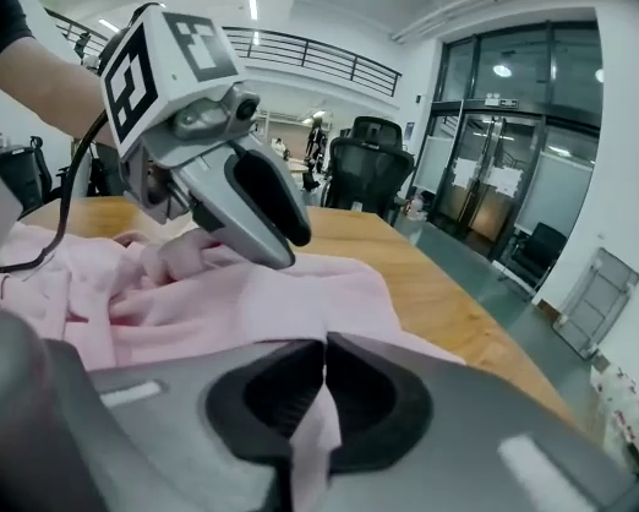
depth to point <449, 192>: 313.2 centimetres
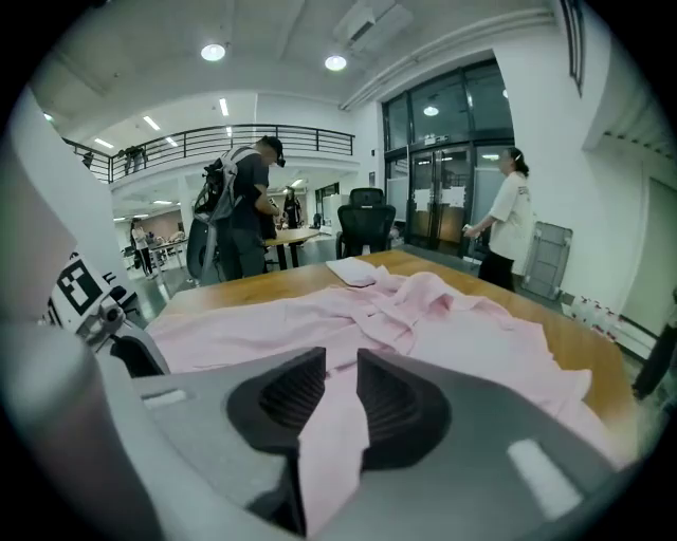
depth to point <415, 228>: 404.3 centimetres
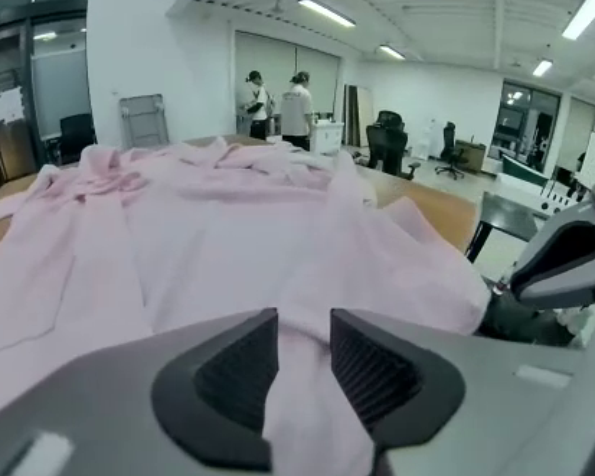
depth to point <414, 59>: 409.1 centimetres
